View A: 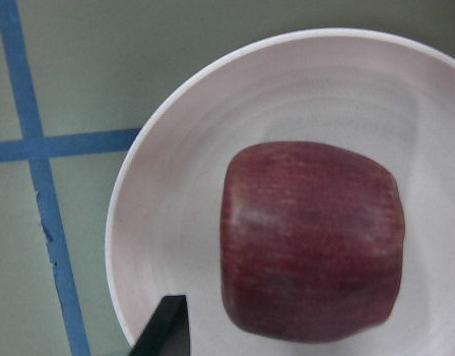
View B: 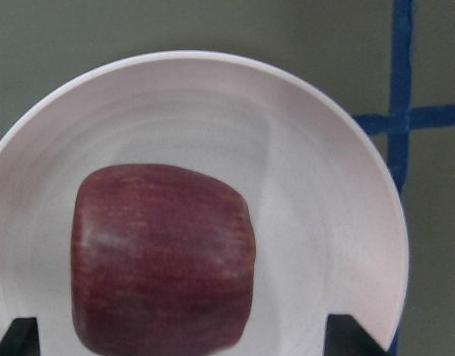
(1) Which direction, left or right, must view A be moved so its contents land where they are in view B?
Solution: left
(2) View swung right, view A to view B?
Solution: yes
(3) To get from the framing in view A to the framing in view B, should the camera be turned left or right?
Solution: right
